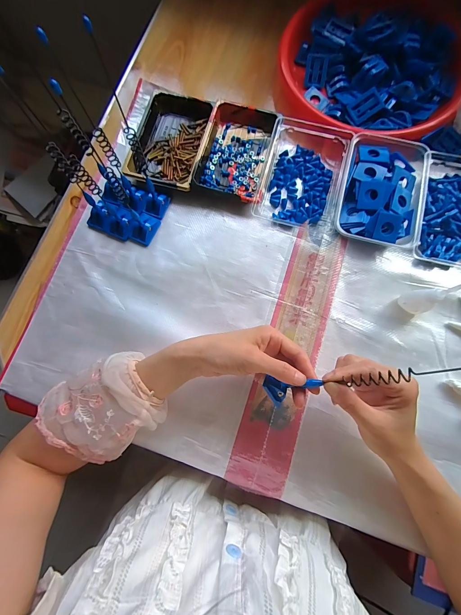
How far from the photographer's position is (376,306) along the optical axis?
0.39 metres

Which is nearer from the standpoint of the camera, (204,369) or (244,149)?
(204,369)

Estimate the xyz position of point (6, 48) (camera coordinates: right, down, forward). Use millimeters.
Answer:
(-754, -872, 916)

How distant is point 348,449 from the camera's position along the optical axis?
35.1 centimetres

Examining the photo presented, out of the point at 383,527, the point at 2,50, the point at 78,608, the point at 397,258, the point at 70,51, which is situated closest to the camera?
the point at 78,608

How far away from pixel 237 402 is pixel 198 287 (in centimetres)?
16.9

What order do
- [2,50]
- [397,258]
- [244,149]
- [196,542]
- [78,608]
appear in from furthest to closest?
[2,50] > [244,149] > [397,258] > [196,542] > [78,608]

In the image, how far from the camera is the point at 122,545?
0.26 m

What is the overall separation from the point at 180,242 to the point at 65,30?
1282 millimetres

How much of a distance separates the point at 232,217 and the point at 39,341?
33.2cm

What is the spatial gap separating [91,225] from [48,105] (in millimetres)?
1112

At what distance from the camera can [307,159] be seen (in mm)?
432

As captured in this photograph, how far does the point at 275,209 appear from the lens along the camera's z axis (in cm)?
42.1

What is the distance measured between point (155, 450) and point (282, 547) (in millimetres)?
178

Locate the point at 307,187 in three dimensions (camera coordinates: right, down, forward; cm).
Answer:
(12.0, -18.6, 42.0)

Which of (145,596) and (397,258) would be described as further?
(397,258)

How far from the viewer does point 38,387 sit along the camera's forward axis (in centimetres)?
37.6

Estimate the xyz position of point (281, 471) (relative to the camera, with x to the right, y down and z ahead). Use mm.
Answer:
(63, 205, 340)

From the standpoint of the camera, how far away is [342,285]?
1.286 ft

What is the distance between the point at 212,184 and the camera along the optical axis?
42.6 centimetres

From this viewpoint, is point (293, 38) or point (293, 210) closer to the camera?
point (293, 210)

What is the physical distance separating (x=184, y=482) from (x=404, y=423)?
27.9 centimetres

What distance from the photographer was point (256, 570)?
9.90 inches
